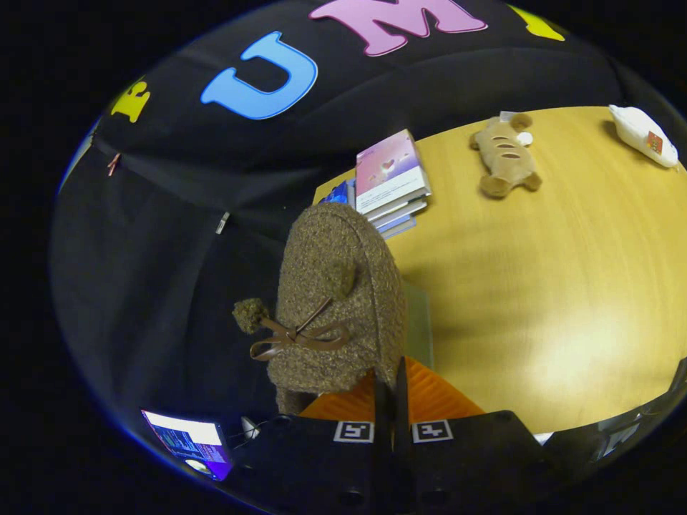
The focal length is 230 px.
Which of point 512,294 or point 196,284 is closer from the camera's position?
point 512,294

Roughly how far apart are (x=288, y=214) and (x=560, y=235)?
1094 mm

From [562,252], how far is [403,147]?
0.423m

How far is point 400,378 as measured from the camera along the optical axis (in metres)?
0.105

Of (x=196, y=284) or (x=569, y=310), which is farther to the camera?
(x=196, y=284)

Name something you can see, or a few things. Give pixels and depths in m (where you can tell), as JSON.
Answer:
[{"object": "pale clear panel", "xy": [420, 322]}, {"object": "counter", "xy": [572, 287], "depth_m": 0.223}, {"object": "pompom", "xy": [250, 312]}, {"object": "white packet", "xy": [643, 134]}, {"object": "fuzzy brown shoe", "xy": [337, 300]}, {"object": "plush toy", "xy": [505, 157], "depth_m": 0.318}]

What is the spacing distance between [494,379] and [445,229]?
338 mm

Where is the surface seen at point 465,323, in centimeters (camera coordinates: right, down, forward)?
(20.1, 12.9, 34.1)

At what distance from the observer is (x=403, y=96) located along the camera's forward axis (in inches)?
19.40

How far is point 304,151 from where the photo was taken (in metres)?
0.765

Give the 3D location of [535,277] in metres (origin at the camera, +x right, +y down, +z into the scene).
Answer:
(0.298, 0.035, 0.278)

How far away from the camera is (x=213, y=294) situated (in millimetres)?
928

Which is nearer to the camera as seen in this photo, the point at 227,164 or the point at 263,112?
the point at 263,112

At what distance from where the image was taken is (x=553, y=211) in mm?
279

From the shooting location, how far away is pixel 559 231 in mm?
263

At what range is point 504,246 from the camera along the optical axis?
0.336m

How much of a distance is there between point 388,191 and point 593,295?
43.4cm

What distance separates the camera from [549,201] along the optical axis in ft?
0.947
